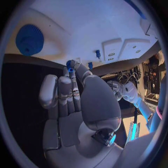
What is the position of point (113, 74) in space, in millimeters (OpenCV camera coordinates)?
(905, -216, 1227)

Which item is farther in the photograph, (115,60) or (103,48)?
(115,60)

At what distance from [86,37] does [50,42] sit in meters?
0.077

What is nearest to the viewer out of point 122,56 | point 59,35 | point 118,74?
point 59,35

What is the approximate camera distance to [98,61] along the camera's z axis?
20.4 centimetres

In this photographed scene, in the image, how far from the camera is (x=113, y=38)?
76mm

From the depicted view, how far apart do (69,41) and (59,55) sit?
0.058 meters

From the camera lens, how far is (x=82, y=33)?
0.071m

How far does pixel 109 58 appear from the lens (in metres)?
0.166

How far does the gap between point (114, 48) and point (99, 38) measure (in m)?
0.062

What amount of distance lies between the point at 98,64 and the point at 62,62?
18.5 cm

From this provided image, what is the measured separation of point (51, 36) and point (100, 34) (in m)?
0.096

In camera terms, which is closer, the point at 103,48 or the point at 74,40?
the point at 74,40

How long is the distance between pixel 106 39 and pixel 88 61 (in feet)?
0.385

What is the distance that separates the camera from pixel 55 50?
10.0cm

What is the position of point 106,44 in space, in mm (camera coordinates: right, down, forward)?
(60, -79, 95)

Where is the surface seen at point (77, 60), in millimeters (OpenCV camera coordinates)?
(-21, -72, 176)

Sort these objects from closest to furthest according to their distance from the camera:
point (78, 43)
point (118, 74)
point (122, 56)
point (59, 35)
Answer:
point (59, 35) → point (78, 43) → point (122, 56) → point (118, 74)

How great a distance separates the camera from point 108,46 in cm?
9.8

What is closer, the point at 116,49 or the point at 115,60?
the point at 116,49

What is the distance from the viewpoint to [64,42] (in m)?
0.084

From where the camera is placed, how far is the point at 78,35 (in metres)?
0.073

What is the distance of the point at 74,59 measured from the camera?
0.535 feet
